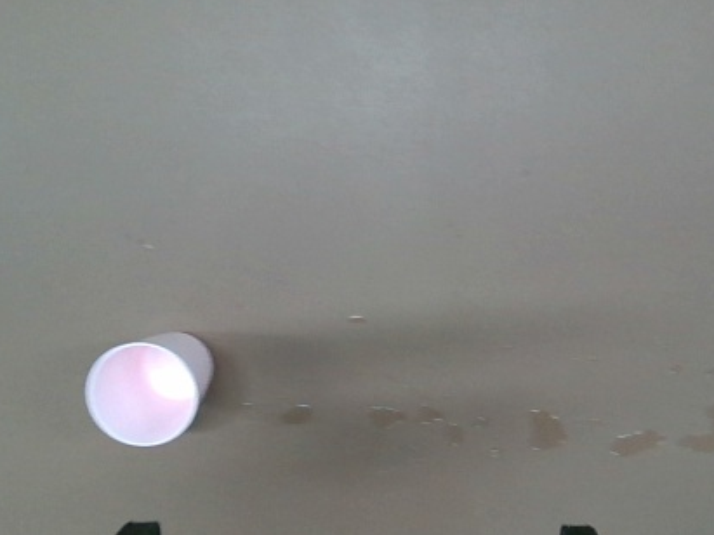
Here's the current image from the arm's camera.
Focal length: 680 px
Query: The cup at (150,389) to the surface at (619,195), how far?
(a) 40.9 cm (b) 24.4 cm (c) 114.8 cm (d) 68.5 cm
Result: a
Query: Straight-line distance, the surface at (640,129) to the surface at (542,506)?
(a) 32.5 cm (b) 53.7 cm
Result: a
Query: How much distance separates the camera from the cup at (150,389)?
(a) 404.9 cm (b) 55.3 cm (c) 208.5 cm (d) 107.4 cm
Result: b
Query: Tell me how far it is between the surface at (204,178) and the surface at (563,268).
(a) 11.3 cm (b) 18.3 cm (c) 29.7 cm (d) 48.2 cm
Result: c
